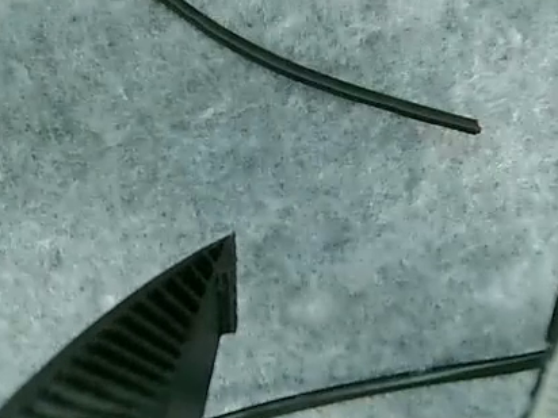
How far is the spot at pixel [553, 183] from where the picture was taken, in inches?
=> 6.9 inches.
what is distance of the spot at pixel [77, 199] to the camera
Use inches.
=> 7.2 inches.
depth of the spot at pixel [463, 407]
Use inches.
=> 8.1 inches.
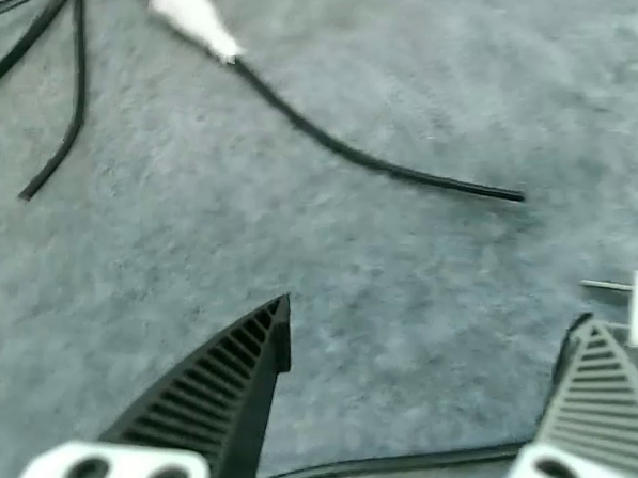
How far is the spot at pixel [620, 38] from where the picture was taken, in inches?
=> 6.7 inches.
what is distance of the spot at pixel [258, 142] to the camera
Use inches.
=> 7.9 inches.
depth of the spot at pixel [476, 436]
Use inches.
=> 6.4 inches.
